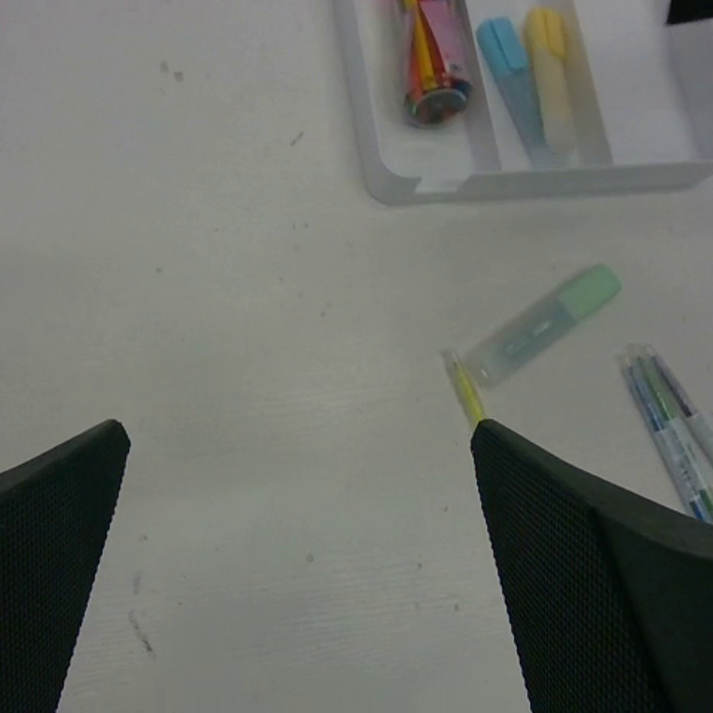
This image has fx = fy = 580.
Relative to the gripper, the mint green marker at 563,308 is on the right.
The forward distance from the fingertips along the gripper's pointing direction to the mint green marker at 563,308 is 19.5 centimeters.
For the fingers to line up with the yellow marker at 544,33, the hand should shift 16.5 centimeters to the right.
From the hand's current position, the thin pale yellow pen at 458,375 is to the right.
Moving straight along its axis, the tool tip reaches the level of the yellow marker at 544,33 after 35.7 centimeters.
